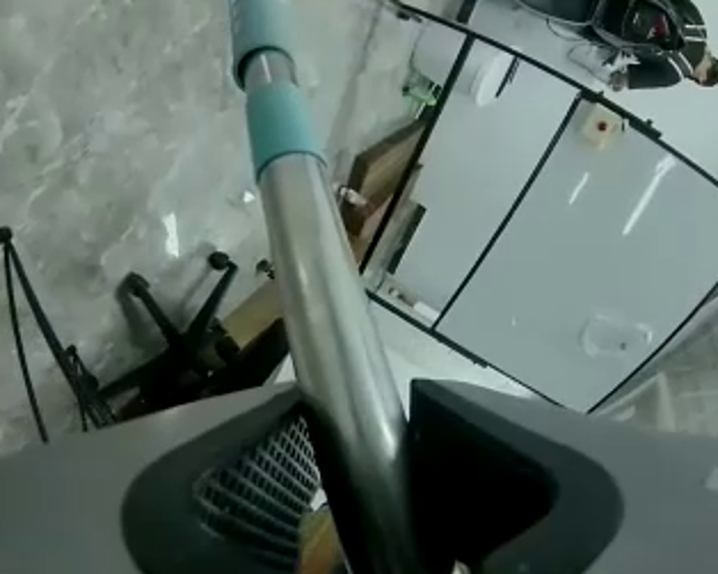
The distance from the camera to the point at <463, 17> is 184 centimeters.
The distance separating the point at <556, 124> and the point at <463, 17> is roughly 102 centimeters.
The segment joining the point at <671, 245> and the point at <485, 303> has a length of 80 centimeters.
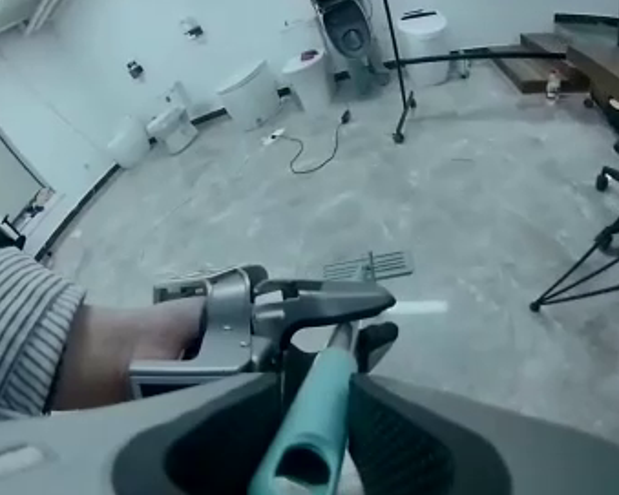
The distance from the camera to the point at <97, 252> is 215 centimeters.
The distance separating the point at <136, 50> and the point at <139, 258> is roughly 301 centimeters.
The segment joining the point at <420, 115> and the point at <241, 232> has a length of 141 centimeters.
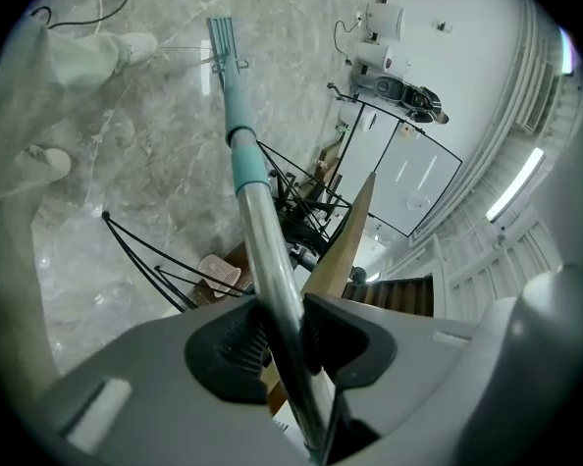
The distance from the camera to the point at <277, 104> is 79 centimeters.
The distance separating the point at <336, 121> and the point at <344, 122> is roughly 18 centimeters.
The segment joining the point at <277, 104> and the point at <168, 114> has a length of 72 centimeters.
